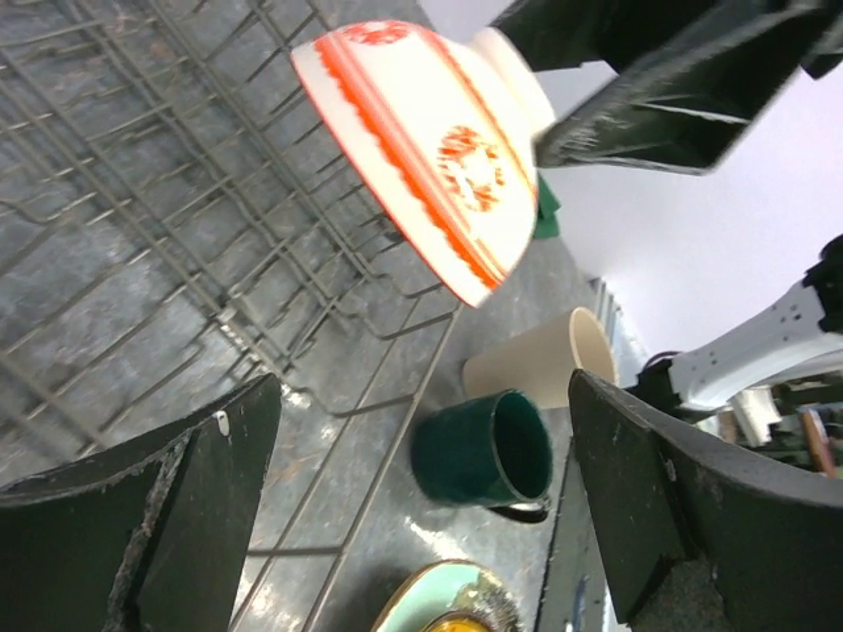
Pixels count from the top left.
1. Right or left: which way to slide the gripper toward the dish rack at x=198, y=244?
Left, as far as I can tell.
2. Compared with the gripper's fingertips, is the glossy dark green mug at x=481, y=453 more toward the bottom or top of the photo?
The glossy dark green mug at x=481, y=453 is nearer the bottom of the photo than the gripper's fingertips.
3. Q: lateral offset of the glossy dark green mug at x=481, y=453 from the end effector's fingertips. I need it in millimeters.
From here, 40 mm right.
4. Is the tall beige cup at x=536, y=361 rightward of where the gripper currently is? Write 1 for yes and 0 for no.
1
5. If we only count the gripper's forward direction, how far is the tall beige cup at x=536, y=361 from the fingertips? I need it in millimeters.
Still 179 mm.
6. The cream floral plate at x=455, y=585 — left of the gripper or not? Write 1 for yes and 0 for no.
0
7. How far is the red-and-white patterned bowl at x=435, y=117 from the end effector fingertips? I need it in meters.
My estimate: 0.075 m.
